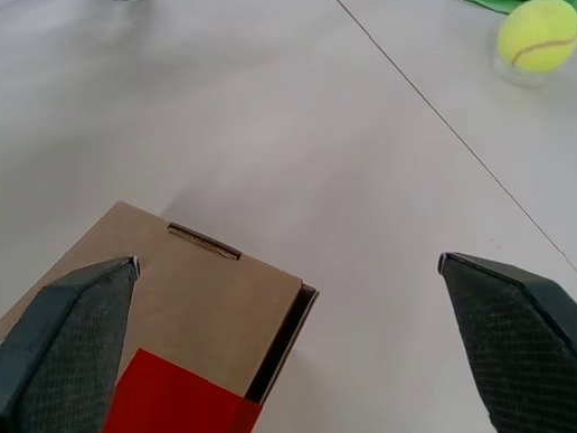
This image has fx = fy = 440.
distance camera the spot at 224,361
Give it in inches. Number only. 5.6
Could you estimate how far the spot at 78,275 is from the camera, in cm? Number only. 8.3
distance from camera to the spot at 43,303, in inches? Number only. 2.7
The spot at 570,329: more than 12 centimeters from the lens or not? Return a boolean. false
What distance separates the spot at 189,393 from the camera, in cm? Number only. 13.0
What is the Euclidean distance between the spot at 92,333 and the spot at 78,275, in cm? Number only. 1.3
